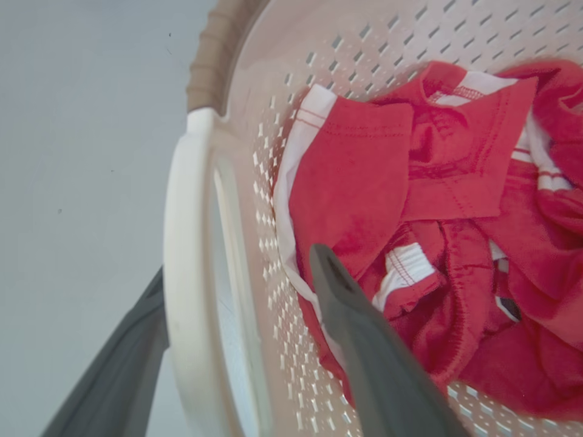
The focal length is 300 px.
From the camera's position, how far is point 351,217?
0.504 ft

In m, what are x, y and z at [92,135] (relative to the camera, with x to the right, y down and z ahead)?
(-0.137, -0.058, 0.193)

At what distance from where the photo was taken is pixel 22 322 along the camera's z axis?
185 mm

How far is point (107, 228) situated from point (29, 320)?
89 millimetres

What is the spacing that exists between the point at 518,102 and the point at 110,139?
239 millimetres

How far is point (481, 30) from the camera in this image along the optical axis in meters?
0.15

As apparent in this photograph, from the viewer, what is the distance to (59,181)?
0.19m

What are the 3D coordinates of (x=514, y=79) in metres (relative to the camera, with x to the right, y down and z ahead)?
(0.114, -0.072, 0.164)

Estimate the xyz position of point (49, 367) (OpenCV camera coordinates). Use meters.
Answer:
(-0.172, 0.106, 0.185)

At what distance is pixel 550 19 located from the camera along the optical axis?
0.15 m

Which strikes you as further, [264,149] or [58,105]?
[58,105]

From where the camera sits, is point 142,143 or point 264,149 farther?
point 142,143

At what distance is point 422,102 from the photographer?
154mm

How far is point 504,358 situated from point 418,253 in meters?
0.07

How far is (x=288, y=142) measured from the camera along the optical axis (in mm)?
150

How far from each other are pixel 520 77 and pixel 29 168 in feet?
1.01

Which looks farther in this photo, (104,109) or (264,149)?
(104,109)

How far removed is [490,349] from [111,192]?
249 millimetres

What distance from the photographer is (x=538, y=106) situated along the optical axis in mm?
166

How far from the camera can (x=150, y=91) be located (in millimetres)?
196

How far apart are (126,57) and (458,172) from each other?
0.22 metres
